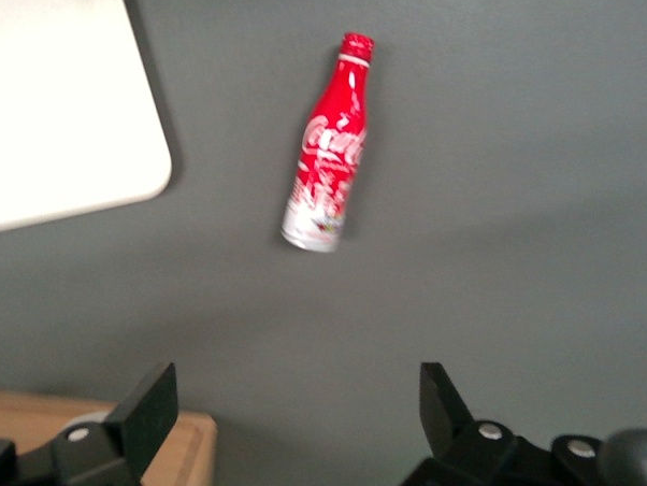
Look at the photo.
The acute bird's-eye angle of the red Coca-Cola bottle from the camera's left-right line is 75°.
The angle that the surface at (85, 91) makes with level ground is 1°.
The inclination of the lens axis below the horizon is 72°.
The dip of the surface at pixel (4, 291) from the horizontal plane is 0°.
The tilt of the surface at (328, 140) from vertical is 80°.
